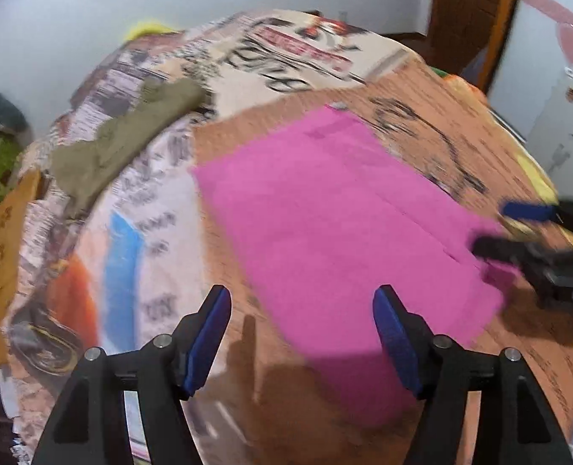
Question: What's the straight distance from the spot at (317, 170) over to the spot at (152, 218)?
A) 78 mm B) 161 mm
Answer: B

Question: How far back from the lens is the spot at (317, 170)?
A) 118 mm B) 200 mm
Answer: B

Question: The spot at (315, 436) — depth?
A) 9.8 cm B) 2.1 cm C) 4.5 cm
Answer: A

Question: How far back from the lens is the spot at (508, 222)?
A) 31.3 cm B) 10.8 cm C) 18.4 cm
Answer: C

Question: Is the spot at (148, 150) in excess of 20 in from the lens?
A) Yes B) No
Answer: B

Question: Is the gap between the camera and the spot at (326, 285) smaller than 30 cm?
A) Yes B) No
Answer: A

